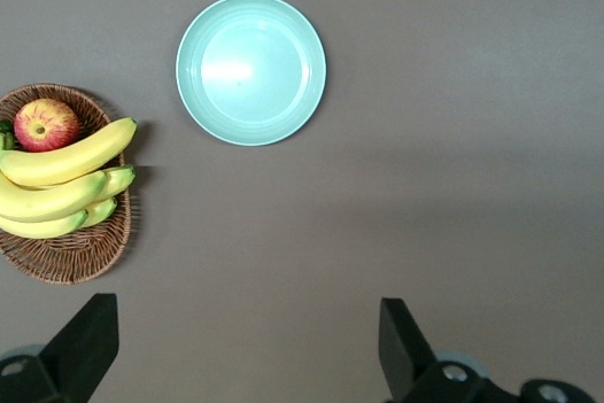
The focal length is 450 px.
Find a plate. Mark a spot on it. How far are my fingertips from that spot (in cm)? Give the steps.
Where the fingertips would meet: at (250, 322), depth ~ 16.4 cm
Plate: at (249, 71), depth ~ 60.6 cm
Ahead = object depth - fingertip depth = 60.6 - 16.4 = 44.2 cm
Right of the fingertips ~ -2.8 cm
Down from the fingertips ~ -17.4 cm
Total distance = sqrt(ahead**2 + right**2 + down**2) = sqrt(44.2**2 + (-2.8)**2 + (-17.4)**2) = 47.6 cm
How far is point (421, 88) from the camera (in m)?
0.61
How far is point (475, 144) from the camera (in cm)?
61.7
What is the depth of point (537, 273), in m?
0.64
